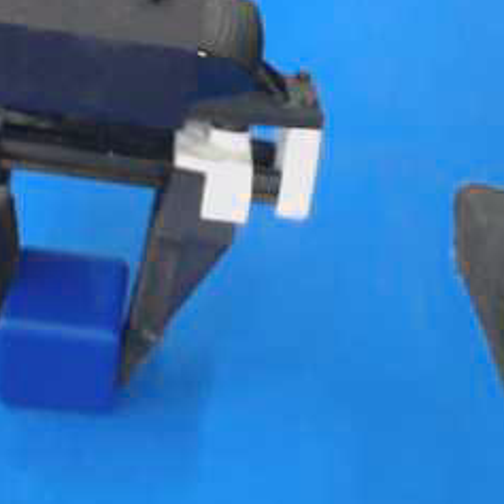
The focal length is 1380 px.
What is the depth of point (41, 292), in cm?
44.0
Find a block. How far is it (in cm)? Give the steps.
Location: (58, 332)
Edges: (54, 408), (67, 253)
Span in pixels = √((67 − 54)² + (408 − 253)²) = 156 px
Real span ≈ 5.2 cm
Depth = focal length × real span ÷ span in pixels = 1380 × 5.2 ÷ 156 = 46.0 cm
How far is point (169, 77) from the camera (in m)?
0.347
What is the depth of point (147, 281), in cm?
41.6
